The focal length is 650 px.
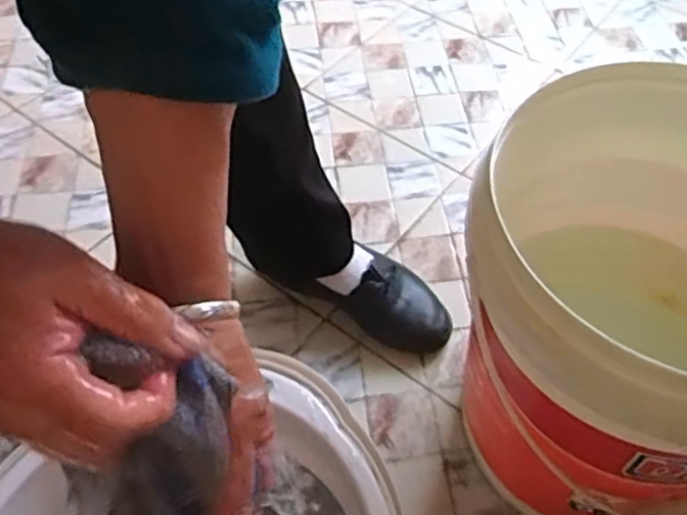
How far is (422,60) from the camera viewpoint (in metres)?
1.080

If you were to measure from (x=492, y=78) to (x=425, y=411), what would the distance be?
60.0 centimetres

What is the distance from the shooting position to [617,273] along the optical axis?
74.3cm

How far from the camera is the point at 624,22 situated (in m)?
1.133

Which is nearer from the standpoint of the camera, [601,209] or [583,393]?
[583,393]

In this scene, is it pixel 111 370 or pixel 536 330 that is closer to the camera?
pixel 111 370

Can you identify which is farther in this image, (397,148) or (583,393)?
(397,148)

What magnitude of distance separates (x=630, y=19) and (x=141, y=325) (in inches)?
45.03

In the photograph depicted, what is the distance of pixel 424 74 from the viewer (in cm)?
105.5

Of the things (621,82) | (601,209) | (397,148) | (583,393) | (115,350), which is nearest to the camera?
(115,350)

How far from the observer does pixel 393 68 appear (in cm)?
107.0

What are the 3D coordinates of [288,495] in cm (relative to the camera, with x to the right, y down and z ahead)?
(-3.2, 14.6, 42.0)

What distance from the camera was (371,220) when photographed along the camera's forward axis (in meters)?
0.883

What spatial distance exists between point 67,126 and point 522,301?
0.830m

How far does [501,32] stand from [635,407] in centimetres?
92.0

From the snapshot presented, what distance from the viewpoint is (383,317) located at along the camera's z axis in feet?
2.493

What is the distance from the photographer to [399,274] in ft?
2.507

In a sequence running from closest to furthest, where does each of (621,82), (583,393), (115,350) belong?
(115,350), (583,393), (621,82)

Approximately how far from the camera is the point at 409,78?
1054mm

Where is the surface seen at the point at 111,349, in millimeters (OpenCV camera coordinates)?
(-94, 37, 284)

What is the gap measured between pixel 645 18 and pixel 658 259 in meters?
0.663

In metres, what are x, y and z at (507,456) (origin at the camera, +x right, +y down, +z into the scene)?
(0.146, 0.175, 0.576)

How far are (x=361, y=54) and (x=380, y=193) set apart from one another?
12.03 inches
